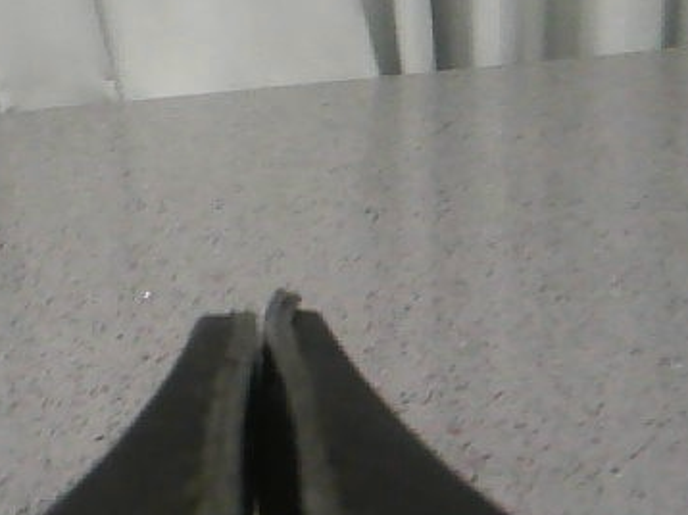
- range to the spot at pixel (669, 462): 30.0 centimeters
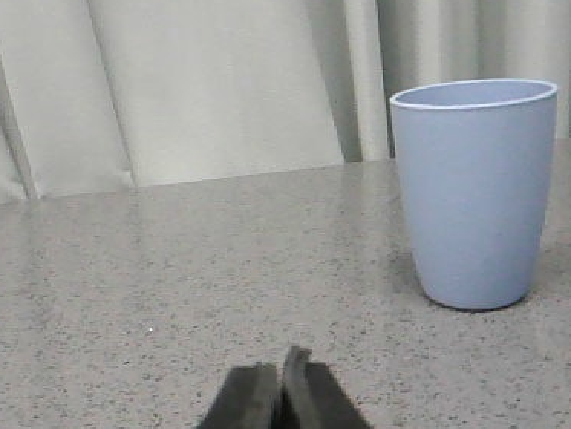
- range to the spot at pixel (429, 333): 36.0 centimeters
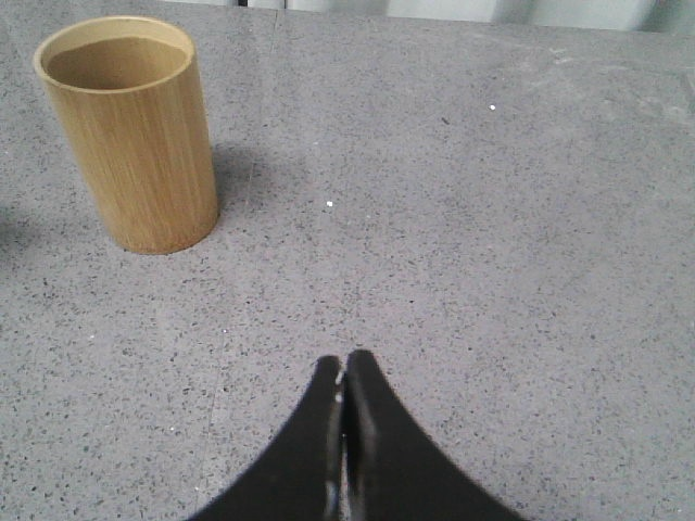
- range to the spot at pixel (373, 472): 7.2 centimeters
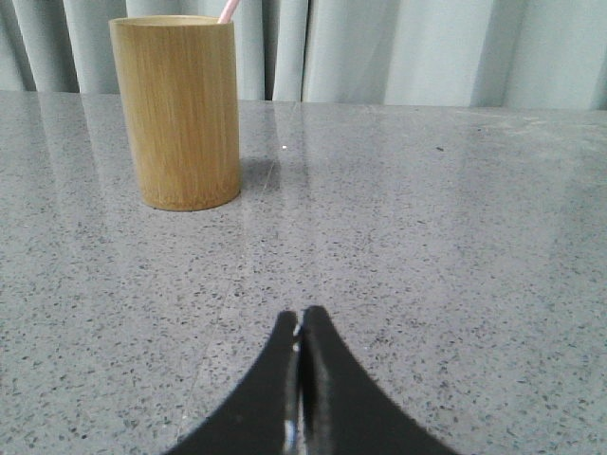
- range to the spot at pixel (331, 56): 63.2 centimeters
